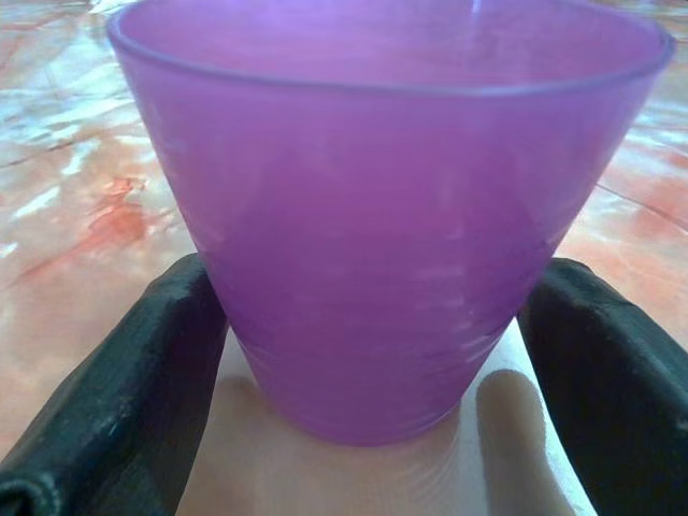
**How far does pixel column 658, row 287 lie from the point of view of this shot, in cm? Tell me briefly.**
Pixel column 658, row 287 has a depth from the camera of 13.5 cm.

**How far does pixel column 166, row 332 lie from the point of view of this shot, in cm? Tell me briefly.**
Pixel column 166, row 332 has a depth from the camera of 6.6 cm.

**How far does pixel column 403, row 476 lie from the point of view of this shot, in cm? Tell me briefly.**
Pixel column 403, row 476 has a depth from the camera of 9.1 cm.

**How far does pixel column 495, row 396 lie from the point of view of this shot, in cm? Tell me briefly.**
Pixel column 495, row 396 has a depth from the camera of 10.5 cm.

